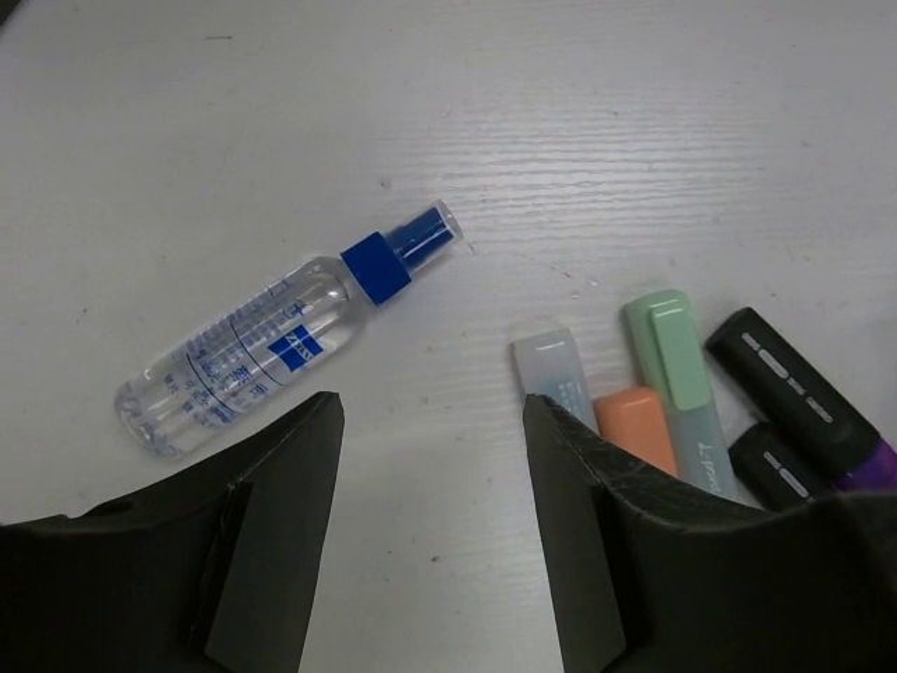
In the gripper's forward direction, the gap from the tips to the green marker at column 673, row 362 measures 0.04 m.
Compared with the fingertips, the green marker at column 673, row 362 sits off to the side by 0.09 m right.
